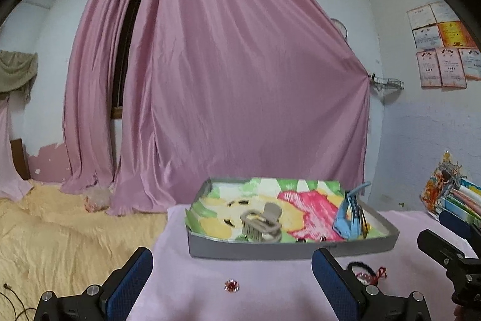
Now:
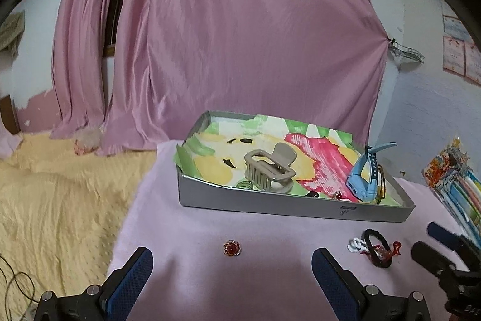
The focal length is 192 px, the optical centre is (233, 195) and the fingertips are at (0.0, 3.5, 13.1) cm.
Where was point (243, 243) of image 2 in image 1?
[240, 281]
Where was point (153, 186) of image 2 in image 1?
[167, 242]
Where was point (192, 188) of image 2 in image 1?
[199, 243]
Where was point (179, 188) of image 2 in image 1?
[188, 243]
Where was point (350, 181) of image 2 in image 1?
[335, 225]
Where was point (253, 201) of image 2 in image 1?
[249, 250]
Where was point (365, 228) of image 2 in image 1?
[349, 261]
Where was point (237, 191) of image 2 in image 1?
[235, 243]
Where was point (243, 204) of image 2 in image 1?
[240, 253]
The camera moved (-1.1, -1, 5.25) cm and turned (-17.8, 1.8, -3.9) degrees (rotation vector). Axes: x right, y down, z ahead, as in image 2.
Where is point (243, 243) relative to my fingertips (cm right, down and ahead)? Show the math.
Same point in image 1: (240, 281)
Lens distortion: too large to triangulate
Depth by eye ~ 16.6 cm
Right of the camera ~ 0.9 cm
Down from the camera ~ 4.3 cm
From the fingertips = (right, down, depth) - fingertips = (0.9, 4.3, 16.6) - (0.0, 3.5, 13.1) = (0.9, 0.8, 3.5) cm
Would the fingertips close on that exact spot? no
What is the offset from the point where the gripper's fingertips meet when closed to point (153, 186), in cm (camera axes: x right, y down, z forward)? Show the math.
Same point in image 1: (167, 242)
Lens distortion: small
Corrected for the turn = (167, 242) rotated by (17.8, -1.8, 3.9) degrees = (161, 177)
Disparity in y = 177 - 186 = -9 px, too small to triangulate
Depth by eye ~ 20.5 cm
Right of the camera ~ -9.1 cm
Down from the camera ~ -0.9 cm
From the fingertips = (right, down, depth) - fingertips = (-9.1, -0.9, 20.5) - (0.0, 3.5, 13.1) = (-9.1, -4.4, 7.4) cm
Would the fingertips close on that exact spot? no
